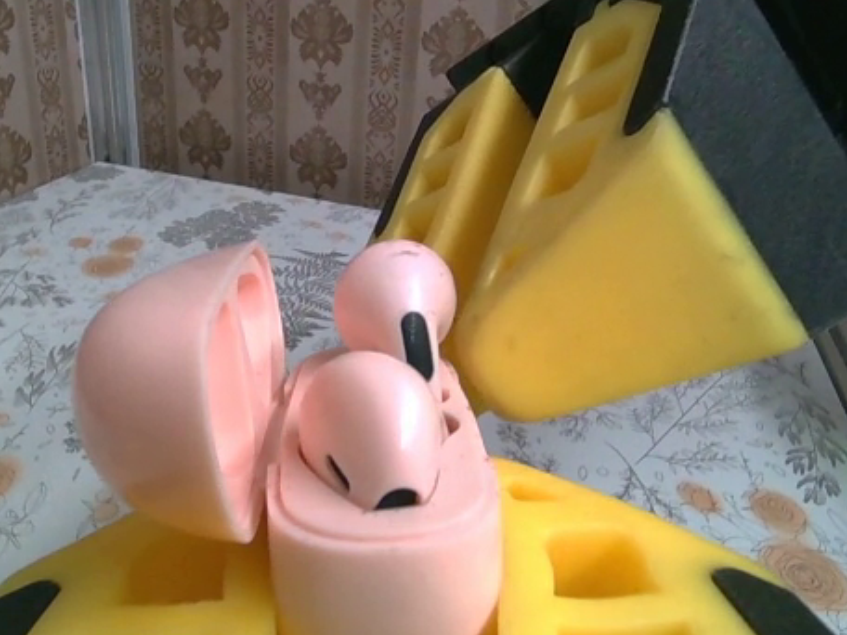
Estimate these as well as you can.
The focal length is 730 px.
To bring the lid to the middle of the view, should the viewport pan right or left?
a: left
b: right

a

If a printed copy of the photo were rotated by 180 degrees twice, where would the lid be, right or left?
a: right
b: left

b

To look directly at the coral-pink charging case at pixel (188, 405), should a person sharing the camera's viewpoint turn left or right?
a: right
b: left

b

